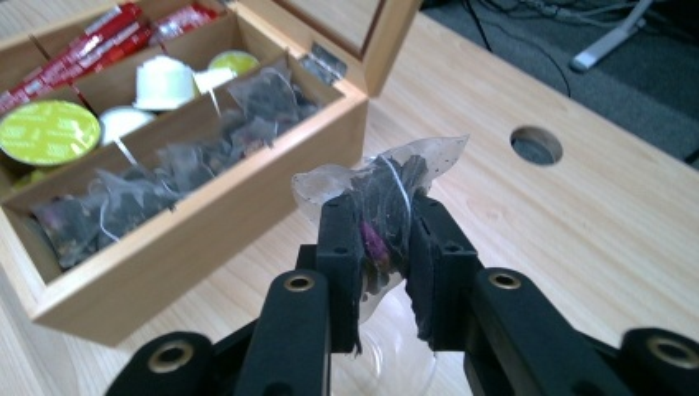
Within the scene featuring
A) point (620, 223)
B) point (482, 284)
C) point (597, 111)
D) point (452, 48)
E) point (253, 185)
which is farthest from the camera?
point (597, 111)

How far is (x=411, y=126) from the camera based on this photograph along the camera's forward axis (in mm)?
345

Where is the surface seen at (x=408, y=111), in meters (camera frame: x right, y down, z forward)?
(0.059, -0.086, 0.356)

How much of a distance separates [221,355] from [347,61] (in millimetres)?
239

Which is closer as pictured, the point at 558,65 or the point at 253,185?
the point at 253,185

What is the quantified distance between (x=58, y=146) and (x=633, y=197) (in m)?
0.45

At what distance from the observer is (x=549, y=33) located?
1.55 m

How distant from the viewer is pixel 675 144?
1244 millimetres

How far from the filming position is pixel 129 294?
0.21 metres

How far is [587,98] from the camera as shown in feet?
4.42

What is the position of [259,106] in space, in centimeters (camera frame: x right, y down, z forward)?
(-6.5, -6.6, 25.9)

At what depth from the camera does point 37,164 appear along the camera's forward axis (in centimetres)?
22.1

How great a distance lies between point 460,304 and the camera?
76 millimetres

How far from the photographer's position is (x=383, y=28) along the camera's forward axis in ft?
0.78

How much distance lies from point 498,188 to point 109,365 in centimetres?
31.6

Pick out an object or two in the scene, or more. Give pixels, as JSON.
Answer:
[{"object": "clear tea bag", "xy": [379, 212]}]

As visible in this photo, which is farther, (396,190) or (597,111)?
(597,111)

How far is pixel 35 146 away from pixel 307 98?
0.18 metres
